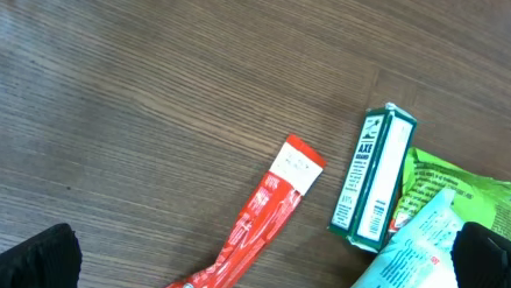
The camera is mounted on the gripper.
* **the green box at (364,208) lateral displacement relative to the gripper:** Right 64 mm
* **the green box offset from fingertips along pointing direction:** 125 mm
